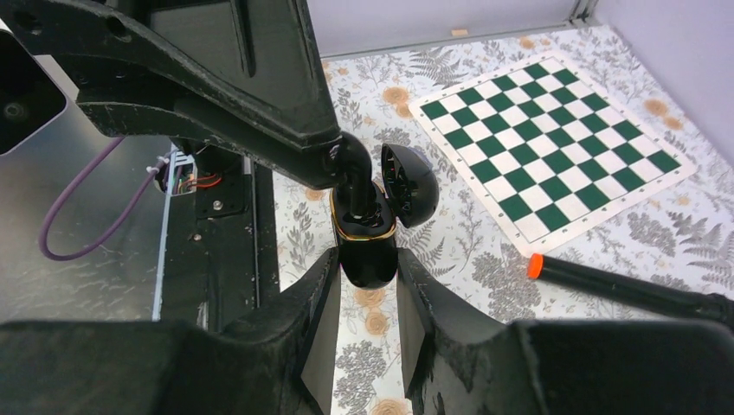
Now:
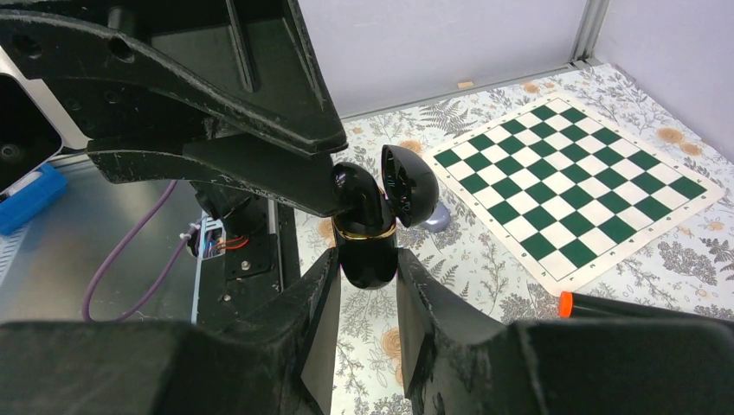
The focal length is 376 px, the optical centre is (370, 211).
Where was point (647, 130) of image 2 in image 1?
[634, 99]
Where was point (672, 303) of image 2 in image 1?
[632, 270]
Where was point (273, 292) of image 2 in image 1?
[246, 235]
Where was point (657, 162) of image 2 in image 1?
[639, 133]
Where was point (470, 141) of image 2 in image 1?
[459, 94]
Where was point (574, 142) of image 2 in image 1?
[562, 105]
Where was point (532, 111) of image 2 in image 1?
[525, 69]
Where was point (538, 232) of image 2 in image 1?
[517, 193]
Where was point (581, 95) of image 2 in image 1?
[575, 56]
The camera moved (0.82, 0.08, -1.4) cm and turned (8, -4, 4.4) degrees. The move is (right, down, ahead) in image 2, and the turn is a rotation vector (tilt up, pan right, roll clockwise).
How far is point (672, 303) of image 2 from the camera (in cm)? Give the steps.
In image 1: (632, 270)
Lens distortion: small
Without the rotation = (632, 270) rotated by (-8, 4, -4.4) degrees = (688, 307)
Disparity in x = 688 − 672 = 16 px
Pixels from centre = 688 − 370 = 318 px
Depth = (focal length × move right − pixels from centre × move ahead) ÷ disparity = (376 × 0.82 − 318 × (-1.4)) ÷ 16 = (308.32 − (-445.2)) ÷ 16 = 753.52 ÷ 16 = 47.1 cm
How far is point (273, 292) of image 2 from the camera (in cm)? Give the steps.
In image 1: (246, 235)
Lens distortion: small
Without the rotation = (246, 235) rotated by (-8, 4, -4.4) degrees = (277, 296)
Disparity in x = 277 − 273 = 4 px, too small to triangulate
Depth by eye ≈ 54.1 cm
